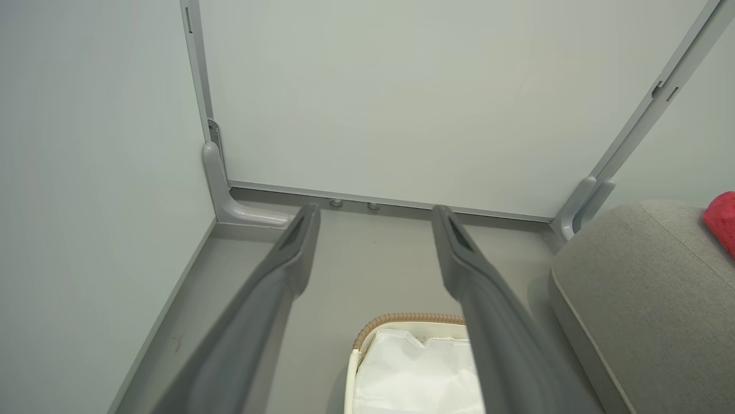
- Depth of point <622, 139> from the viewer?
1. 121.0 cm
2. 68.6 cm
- 2. 68.6 cm
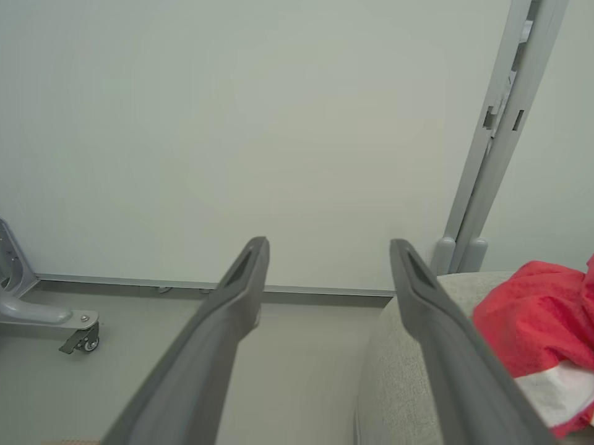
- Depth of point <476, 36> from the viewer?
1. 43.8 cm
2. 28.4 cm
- 1. 43.8 cm
